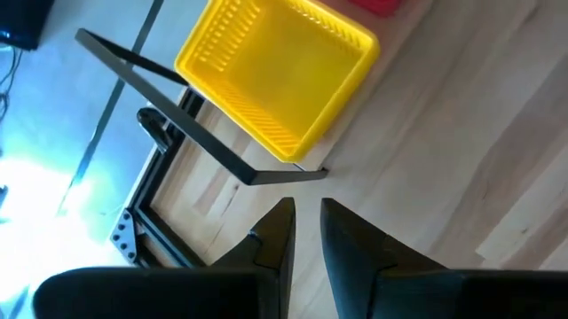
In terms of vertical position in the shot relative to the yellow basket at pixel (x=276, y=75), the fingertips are further down.
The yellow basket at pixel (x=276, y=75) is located 0.223 meters from the end effector's fingertips.
